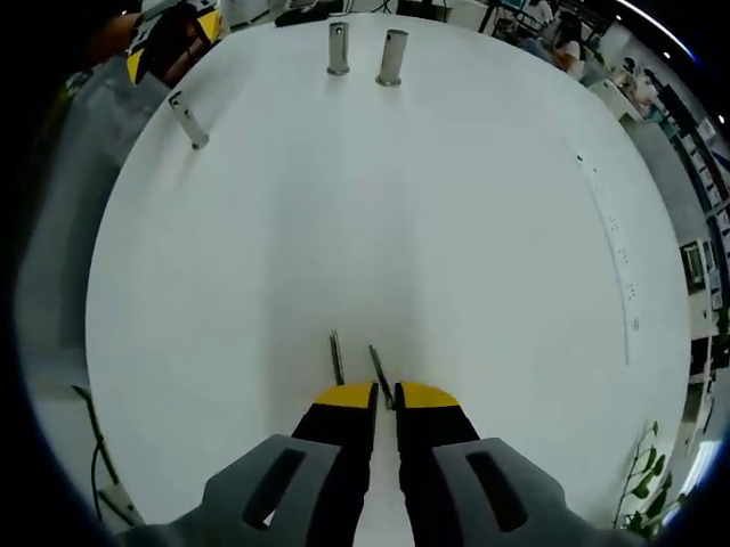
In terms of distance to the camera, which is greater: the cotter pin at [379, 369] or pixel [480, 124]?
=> Pixel [480, 124] sits farther back.
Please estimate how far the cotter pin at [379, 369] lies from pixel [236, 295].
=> It's about 0.093 m.
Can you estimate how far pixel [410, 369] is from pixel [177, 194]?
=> Best guess: 0.219 m.
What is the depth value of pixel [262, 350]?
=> Roughly 0.120 m.
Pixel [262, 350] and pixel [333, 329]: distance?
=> Somewhere around 0.043 m.
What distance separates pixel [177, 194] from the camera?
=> The depth is 0.138 m.
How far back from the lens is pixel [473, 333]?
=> Looks like 0.135 m.
